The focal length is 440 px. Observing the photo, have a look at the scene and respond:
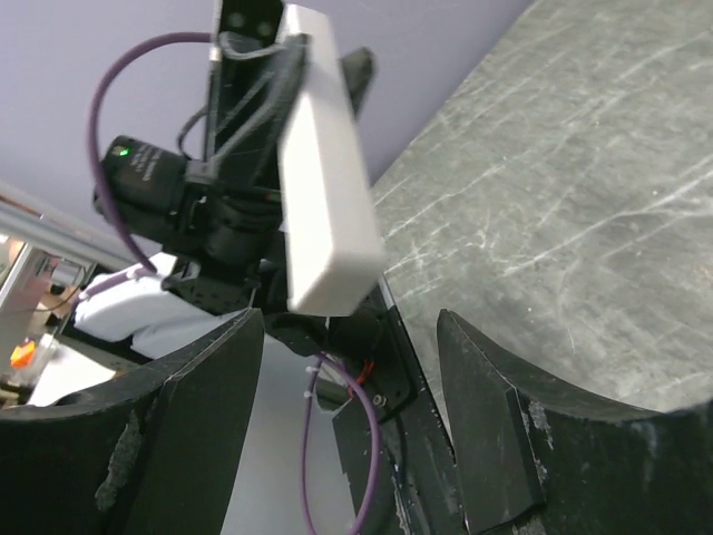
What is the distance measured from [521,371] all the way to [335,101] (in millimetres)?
121

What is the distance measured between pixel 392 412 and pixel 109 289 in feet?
0.993

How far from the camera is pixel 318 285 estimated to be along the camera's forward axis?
0.132 meters

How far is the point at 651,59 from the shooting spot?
37.6 cm

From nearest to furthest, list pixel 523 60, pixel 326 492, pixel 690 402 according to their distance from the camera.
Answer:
pixel 690 402, pixel 326 492, pixel 523 60

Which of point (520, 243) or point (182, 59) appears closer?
point (520, 243)

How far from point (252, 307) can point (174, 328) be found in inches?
5.15

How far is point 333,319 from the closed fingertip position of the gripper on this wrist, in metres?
0.297

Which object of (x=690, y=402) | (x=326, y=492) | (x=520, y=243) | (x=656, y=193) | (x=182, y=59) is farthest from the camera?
(x=182, y=59)

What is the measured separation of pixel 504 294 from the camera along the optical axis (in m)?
0.387

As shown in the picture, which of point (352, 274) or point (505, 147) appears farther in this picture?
point (505, 147)

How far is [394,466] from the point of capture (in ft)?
1.285

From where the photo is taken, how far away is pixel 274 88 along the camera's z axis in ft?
0.572

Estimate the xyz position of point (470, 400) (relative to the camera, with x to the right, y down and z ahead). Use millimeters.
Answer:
(24, 31, 99)

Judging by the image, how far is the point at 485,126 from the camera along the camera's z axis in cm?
51.5

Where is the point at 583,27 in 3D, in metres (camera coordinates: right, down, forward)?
(0.231, -0.252, 0.459)

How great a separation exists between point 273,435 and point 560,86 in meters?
0.528

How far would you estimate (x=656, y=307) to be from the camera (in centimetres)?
28.6

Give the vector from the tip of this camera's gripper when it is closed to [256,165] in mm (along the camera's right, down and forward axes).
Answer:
(-45, -65, 54)

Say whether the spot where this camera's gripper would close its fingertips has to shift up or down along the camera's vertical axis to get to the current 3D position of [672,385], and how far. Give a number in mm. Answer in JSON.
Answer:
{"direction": "down", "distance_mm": 54}

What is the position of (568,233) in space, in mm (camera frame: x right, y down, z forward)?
(170, -26, 363)

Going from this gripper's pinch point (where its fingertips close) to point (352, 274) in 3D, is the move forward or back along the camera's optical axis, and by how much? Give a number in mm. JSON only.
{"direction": "back", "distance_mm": 19}

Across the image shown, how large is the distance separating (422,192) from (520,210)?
164 millimetres

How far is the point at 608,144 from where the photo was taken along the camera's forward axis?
1.218ft

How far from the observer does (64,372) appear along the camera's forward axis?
221.2cm

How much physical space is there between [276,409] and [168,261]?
11.67 inches

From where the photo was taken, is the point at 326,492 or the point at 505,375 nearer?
the point at 505,375
